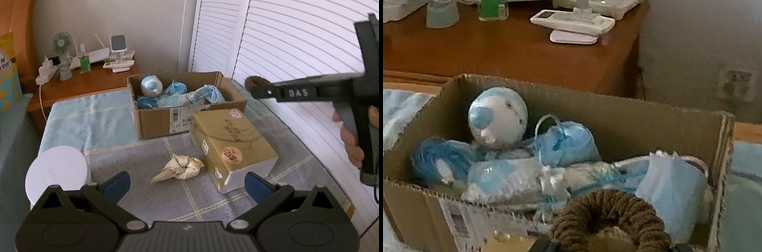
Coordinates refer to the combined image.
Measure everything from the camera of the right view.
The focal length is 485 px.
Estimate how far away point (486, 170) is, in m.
0.32
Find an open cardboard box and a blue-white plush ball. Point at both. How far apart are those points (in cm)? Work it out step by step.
Open cardboard box: pixel (417, 209), depth ≈ 29.4 cm
Blue-white plush ball: pixel (498, 118), depth ≈ 35.0 cm
Offset across the image ≈ 7.4 cm
Depth offset = 35.0 − 29.4 = 5.6 cm
Distance = √(offset across the image² + depth offset²) = √(7.4² + 5.6²) = 9.3 cm
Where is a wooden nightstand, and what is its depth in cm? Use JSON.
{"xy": [501, 46], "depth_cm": 73.3}
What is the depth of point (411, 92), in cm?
50.3
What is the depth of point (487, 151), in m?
0.36
